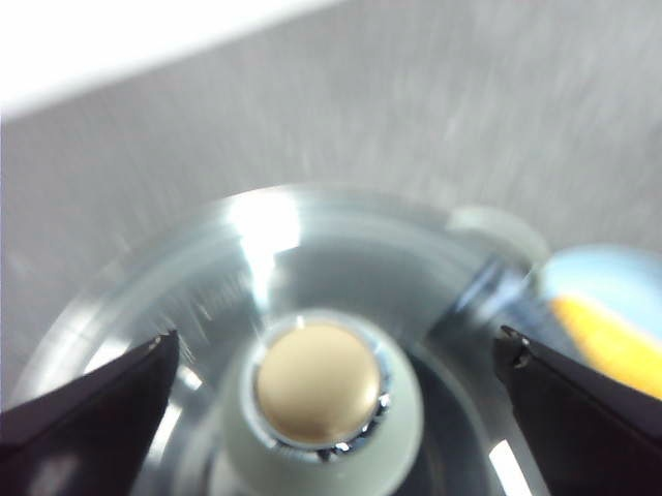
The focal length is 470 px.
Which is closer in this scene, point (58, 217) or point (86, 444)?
point (86, 444)

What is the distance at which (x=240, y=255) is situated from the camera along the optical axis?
25.7 cm

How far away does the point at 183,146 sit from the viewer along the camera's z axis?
0.480 m

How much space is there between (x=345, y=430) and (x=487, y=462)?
160mm

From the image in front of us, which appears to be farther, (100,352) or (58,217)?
(58,217)

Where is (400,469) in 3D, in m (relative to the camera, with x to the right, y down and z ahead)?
(0.020, 0.073, 0.155)

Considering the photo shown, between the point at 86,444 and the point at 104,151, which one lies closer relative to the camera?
the point at 86,444

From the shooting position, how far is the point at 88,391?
0.306ft

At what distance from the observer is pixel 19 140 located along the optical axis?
48.8cm

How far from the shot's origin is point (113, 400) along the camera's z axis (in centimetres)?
9.7

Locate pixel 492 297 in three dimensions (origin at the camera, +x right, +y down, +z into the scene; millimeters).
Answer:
(80, 25, 244)

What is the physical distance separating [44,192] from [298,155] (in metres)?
0.242

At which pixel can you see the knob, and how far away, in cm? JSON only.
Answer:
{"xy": [321, 397], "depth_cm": 14.3}

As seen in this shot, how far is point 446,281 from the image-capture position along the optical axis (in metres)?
0.257

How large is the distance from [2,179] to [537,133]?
539 millimetres

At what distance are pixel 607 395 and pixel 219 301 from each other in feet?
0.668

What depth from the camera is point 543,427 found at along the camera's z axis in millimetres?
108

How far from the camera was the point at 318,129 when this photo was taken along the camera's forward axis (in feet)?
1.636
